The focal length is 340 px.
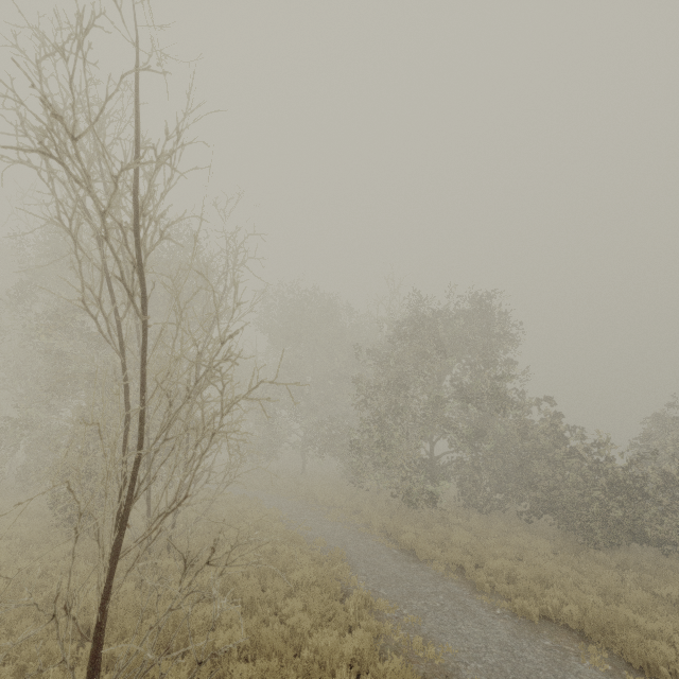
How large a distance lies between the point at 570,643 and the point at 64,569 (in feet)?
38.6

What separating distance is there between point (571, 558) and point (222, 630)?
12.3 meters

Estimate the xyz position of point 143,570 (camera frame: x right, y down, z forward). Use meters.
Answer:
(-5.23, 6.16, 9.06)

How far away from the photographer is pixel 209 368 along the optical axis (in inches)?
190

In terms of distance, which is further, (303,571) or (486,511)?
(486,511)

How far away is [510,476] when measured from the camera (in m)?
18.6

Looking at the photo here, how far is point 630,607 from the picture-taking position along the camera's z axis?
8.66m

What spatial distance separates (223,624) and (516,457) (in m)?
17.2

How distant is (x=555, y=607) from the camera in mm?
8734

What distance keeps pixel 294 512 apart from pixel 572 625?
40.2 ft

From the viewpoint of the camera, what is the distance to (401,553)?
12.6 meters

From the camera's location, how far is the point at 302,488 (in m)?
22.1

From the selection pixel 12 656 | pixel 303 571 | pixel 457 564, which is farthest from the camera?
pixel 457 564

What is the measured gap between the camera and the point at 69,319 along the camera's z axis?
513 inches

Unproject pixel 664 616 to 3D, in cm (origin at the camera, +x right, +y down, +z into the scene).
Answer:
(795, 678, 830)

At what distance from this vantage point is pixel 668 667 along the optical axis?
6961 mm

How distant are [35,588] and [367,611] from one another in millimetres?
7776

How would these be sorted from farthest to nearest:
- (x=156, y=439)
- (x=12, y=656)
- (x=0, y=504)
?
(x=0, y=504)
(x=12, y=656)
(x=156, y=439)

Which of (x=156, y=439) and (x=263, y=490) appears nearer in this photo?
(x=156, y=439)

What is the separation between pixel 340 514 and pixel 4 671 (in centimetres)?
1389

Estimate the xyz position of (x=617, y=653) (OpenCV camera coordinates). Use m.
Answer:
(5.74, 6.46, 6.99)

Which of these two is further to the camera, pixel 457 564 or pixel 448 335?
pixel 448 335

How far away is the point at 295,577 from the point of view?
8.67m
